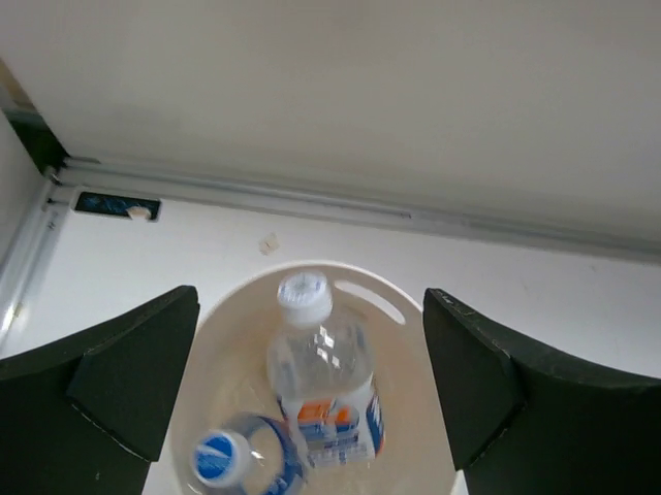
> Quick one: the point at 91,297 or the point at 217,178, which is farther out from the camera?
the point at 217,178
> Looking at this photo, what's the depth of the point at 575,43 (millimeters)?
~355 mm
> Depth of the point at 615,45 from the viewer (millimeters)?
~354 mm
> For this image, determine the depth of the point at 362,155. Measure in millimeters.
~521 mm
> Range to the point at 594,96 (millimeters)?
~405 mm
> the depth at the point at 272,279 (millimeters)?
~290 mm
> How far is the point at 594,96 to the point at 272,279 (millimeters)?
~376 mm
